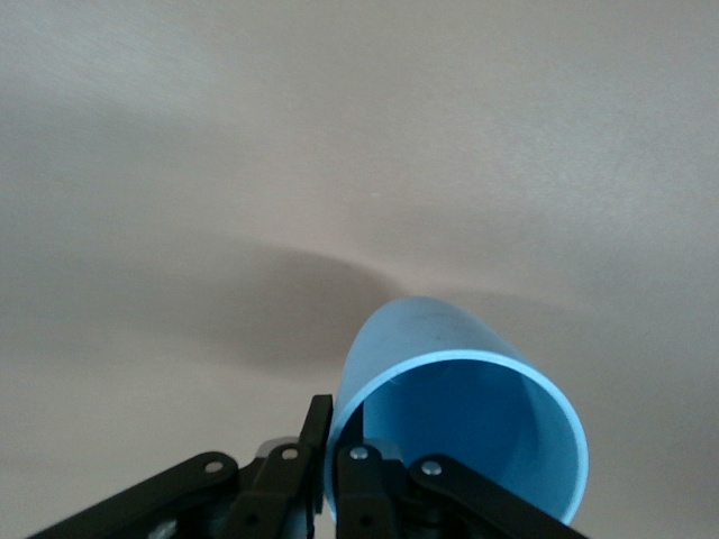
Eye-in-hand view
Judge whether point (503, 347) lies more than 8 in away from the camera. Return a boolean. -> false
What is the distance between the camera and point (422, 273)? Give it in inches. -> Point (422, 273) lies at roughly 9.5 in from the camera.
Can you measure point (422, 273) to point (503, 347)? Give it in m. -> A straight line from point (422, 273) to point (503, 347) would be 0.113 m long.
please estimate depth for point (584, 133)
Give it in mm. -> Point (584, 133) is at a depth of 226 mm.
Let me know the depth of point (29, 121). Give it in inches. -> From the lens, point (29, 121) is about 8.5 in away.
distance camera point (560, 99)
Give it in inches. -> From the lens, point (560, 99) is about 8.7 in away.
